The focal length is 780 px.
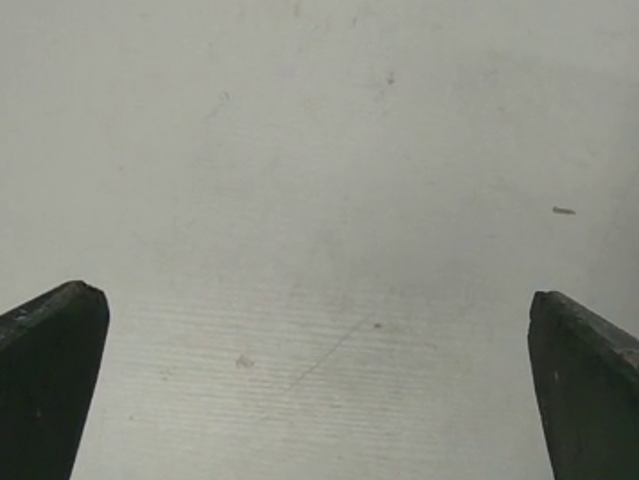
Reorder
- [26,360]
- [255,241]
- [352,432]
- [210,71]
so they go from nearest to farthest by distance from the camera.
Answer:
1. [26,360]
2. [352,432]
3. [255,241]
4. [210,71]

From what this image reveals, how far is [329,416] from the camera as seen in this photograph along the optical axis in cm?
39.6

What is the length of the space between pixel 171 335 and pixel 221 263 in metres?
0.05

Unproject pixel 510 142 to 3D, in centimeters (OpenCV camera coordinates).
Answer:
(11.0, -5.6, 44.3)

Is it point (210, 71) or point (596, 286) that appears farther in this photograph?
point (210, 71)

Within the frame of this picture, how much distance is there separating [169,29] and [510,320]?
0.851ft

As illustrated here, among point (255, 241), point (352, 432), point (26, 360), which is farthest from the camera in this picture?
point (255, 241)

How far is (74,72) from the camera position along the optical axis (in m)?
0.45

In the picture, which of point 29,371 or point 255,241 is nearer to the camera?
point 29,371

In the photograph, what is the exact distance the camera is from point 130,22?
463mm

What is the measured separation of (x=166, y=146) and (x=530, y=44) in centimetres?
22.5

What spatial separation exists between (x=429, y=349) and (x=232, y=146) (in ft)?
0.51

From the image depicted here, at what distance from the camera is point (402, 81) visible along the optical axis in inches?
17.88

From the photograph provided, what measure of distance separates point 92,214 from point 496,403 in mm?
237

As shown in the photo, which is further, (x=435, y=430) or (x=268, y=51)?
(x=268, y=51)

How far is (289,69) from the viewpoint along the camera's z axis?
1.493ft

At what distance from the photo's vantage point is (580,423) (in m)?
0.12

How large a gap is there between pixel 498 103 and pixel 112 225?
0.23 metres

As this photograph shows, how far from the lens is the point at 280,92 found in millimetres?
451

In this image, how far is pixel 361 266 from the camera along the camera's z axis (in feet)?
1.38

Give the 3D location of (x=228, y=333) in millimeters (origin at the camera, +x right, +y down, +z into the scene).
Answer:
(-47, 48, 408)

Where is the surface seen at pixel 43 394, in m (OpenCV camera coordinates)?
(-0.043, 0.024, 0.124)

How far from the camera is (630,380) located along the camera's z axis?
0.324ft
